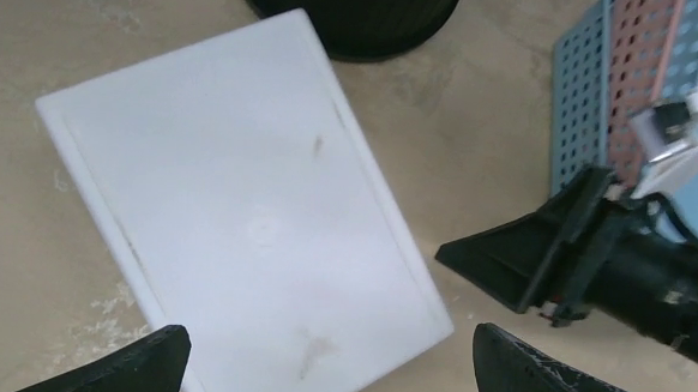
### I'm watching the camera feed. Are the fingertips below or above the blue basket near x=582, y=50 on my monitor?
Below

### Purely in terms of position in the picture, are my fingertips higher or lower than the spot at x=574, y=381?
Higher

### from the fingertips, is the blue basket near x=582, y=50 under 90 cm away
Yes

